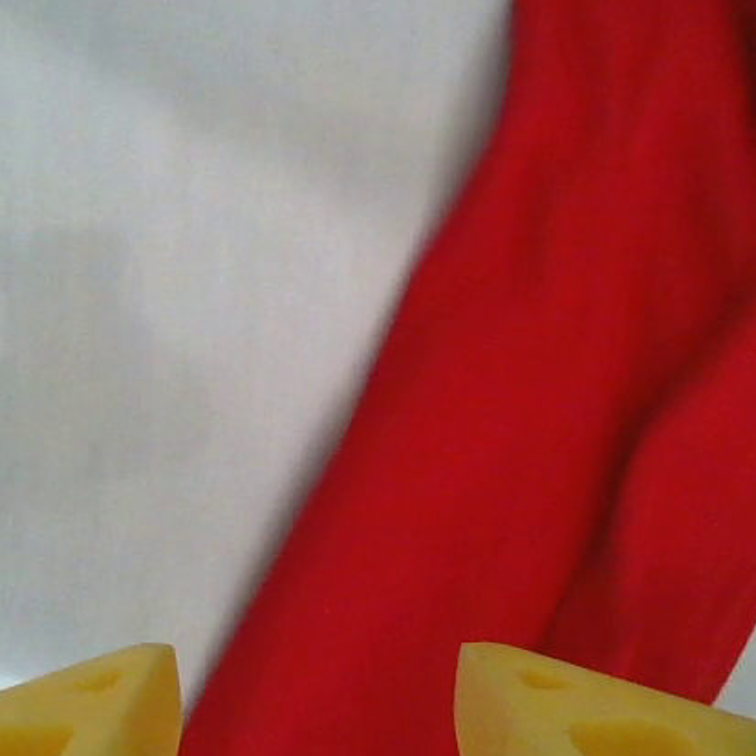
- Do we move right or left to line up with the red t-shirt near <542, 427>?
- right
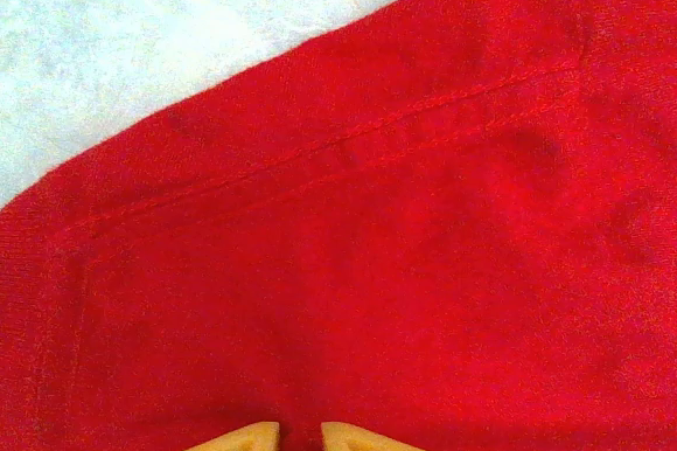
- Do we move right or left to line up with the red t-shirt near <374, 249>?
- right
